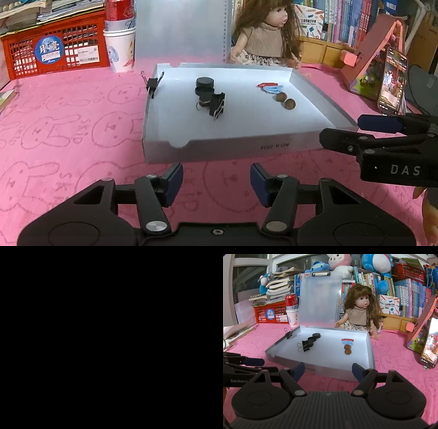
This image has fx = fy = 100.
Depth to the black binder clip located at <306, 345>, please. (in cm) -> around 31.1 cm
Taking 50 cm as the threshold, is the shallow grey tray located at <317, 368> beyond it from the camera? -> no
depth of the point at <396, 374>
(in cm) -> around 7.2 cm
